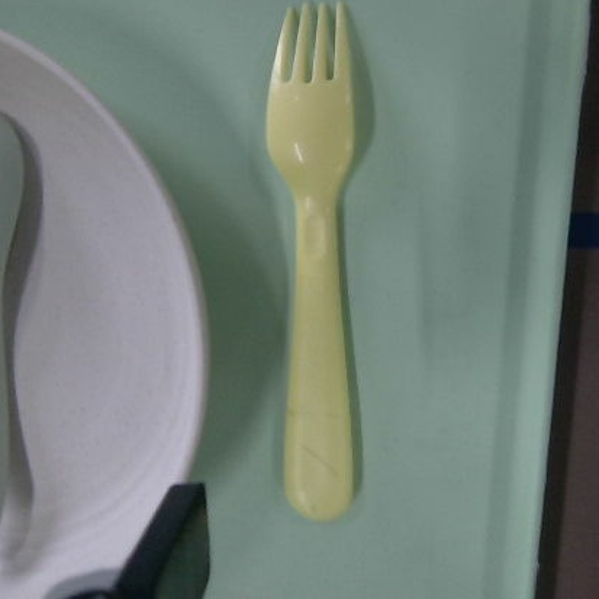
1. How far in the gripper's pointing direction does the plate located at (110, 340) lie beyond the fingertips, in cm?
6
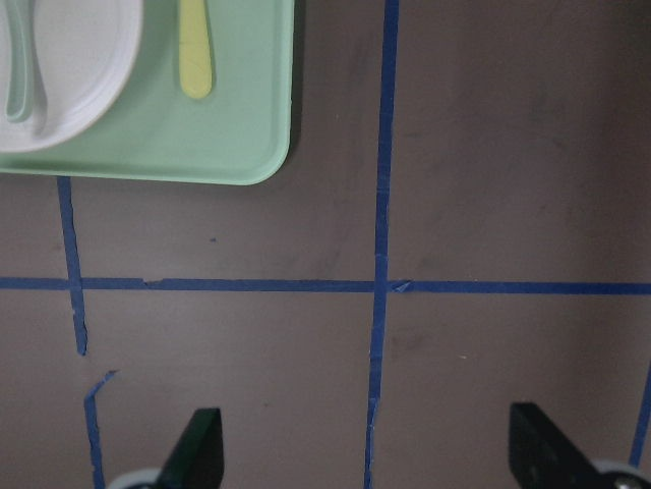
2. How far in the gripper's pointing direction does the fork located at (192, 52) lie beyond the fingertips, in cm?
19
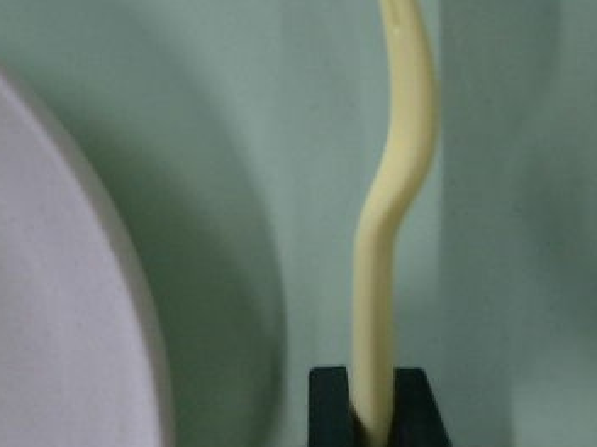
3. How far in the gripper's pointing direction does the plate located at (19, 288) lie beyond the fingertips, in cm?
3
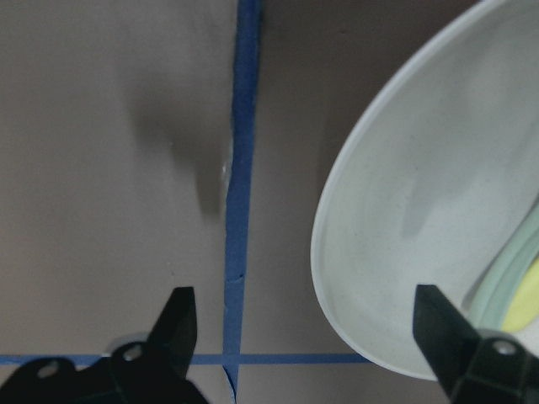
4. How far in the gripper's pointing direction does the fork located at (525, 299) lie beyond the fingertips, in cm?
3
